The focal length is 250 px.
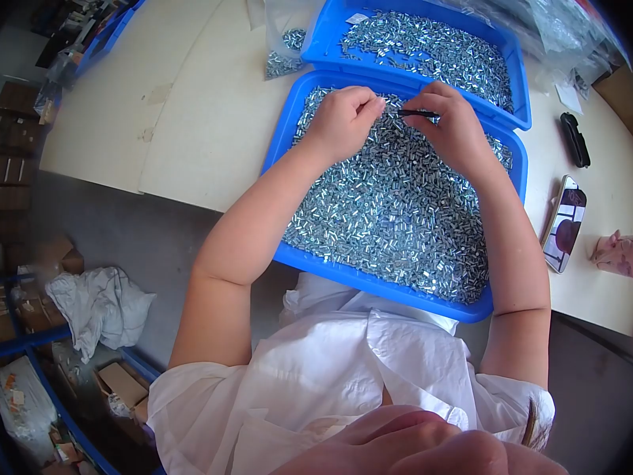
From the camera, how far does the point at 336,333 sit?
0.26 meters

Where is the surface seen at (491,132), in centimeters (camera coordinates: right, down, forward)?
(26.9, -16.3, 27.8)

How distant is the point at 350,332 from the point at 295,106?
1.059ft

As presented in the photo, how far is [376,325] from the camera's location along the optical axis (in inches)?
10.84

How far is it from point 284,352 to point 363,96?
0.917 feet

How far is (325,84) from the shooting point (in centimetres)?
33.1

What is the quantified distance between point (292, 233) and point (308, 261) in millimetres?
47

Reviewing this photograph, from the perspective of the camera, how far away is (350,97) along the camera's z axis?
0.23 meters

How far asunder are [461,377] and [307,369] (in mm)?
148

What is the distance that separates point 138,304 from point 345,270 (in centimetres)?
167.7

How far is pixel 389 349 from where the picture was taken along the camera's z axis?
0.24 meters

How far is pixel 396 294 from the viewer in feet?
1.03

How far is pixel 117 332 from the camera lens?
47.35 inches

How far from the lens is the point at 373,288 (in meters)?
0.32

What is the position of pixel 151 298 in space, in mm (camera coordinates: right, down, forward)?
(-1140, 416, 1374)

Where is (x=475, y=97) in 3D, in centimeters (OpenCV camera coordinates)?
(25.0, -22.0, 27.4)

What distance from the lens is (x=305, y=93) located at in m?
0.33

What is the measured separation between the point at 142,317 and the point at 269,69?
174.6 centimetres
